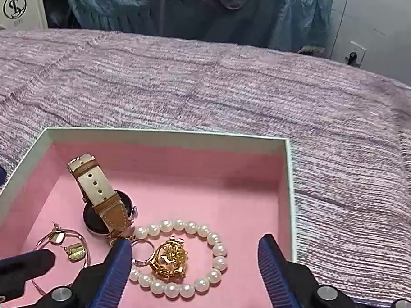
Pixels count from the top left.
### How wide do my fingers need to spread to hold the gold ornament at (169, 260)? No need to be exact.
about 2 cm

